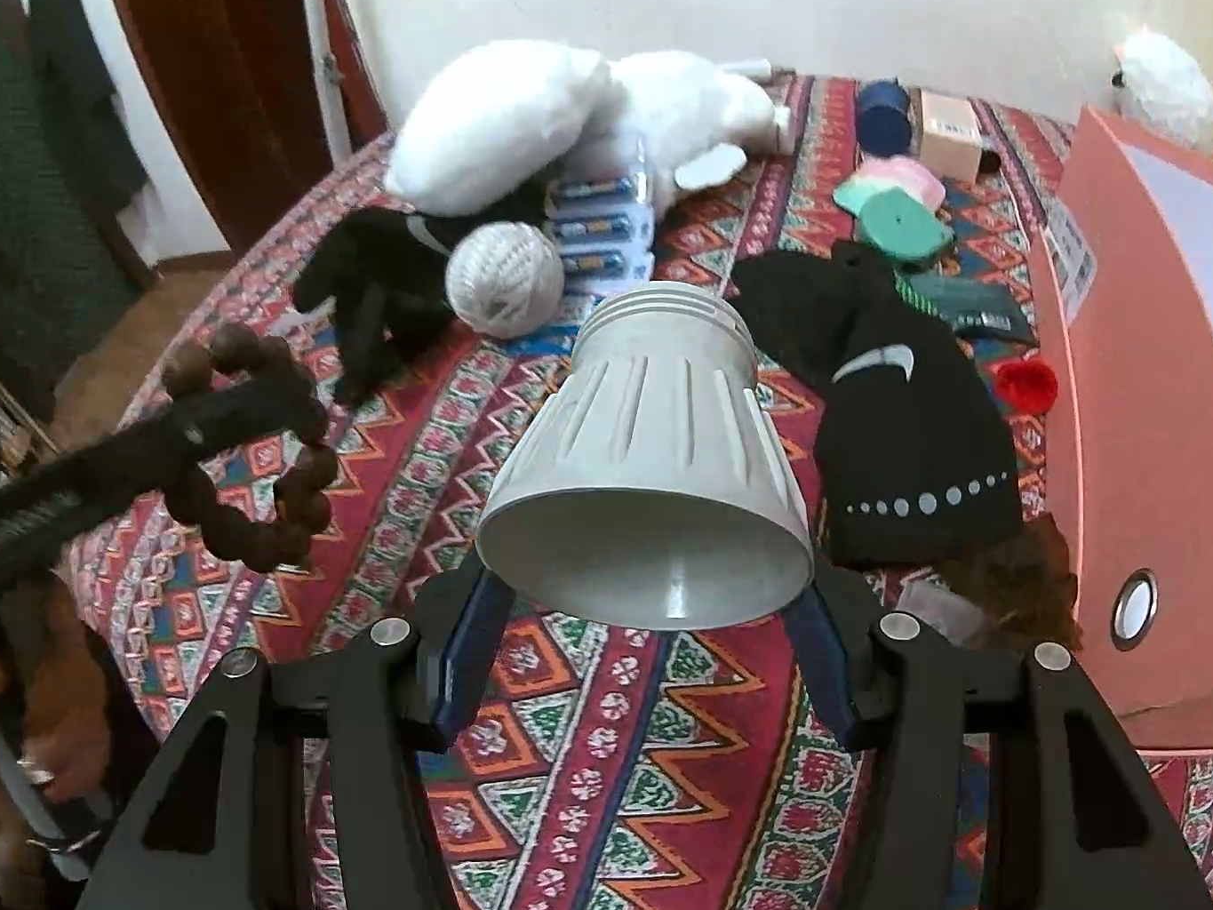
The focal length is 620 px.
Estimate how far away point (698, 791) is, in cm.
18.0
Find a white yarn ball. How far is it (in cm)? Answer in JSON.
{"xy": [501, 272], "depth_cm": 28.6}
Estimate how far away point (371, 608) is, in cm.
23.6
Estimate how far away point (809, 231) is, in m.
0.359
